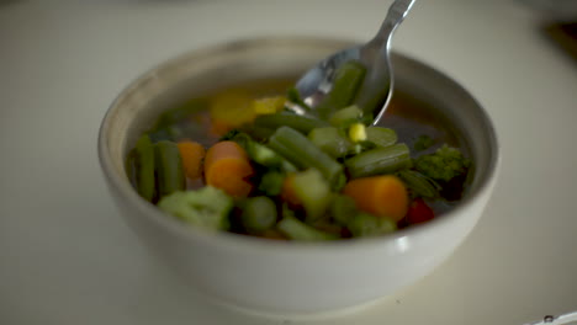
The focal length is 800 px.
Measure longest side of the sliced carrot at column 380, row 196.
25 mm.
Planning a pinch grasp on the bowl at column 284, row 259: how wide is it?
roughly 140 mm
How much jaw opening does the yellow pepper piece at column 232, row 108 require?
The yellow pepper piece at column 232, row 108: about 19 mm.
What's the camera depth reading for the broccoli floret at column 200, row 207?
It's roughly 310 mm from the lens.
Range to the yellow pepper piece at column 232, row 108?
Maybe 403 mm.
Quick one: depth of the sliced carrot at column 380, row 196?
About 314 mm.
